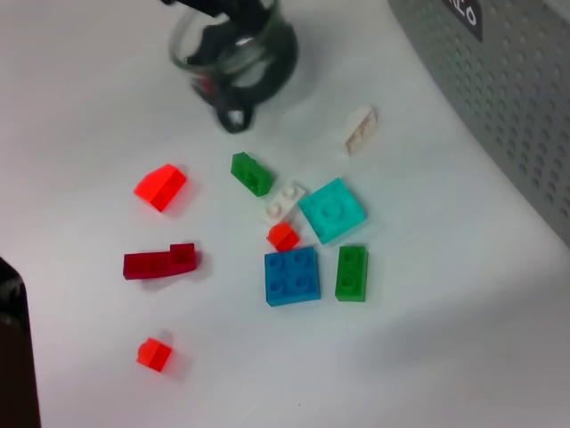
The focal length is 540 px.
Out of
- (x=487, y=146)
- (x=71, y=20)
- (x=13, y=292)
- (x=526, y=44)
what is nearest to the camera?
(x=526, y=44)

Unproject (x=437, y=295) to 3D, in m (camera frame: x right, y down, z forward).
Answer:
(0.081, 0.044, 0.299)

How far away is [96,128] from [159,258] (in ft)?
0.51

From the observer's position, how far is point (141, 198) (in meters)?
0.39

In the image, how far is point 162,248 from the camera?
371 millimetres

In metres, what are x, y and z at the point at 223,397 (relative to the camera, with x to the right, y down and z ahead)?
(-0.039, 0.103, 0.310)

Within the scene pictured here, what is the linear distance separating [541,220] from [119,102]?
13.12 inches

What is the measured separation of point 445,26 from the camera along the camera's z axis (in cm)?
28.3

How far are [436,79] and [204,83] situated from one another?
145mm

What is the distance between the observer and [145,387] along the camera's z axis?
32.8cm

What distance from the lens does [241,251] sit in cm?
35.0

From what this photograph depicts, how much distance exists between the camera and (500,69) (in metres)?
0.24

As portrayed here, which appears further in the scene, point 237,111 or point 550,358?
point 237,111

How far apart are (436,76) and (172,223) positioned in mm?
201

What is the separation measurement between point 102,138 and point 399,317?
28.0 cm

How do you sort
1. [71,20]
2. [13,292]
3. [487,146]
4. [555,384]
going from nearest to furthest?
[555,384]
[487,146]
[13,292]
[71,20]

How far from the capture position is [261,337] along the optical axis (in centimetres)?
31.9

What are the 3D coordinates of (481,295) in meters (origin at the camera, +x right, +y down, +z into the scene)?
(0.102, 0.042, 0.292)

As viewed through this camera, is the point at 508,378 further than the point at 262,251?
No

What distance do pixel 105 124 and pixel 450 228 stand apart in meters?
0.29

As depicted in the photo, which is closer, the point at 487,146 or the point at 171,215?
the point at 487,146

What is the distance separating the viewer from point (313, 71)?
0.40 meters

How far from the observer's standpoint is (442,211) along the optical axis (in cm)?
32.0
